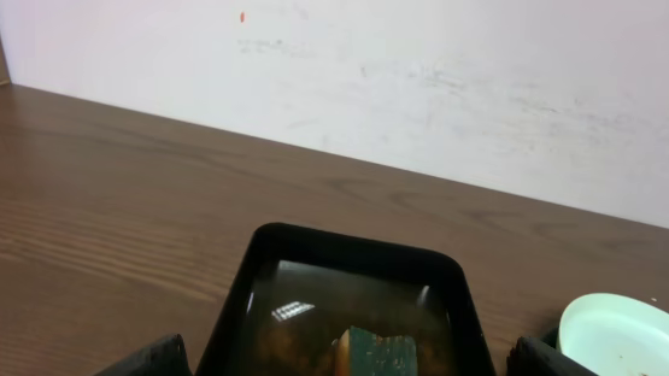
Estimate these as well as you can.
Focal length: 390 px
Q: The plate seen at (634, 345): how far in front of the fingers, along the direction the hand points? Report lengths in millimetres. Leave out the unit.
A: 191
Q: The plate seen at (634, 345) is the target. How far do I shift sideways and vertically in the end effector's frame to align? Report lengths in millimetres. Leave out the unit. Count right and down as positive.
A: (+255, +182)
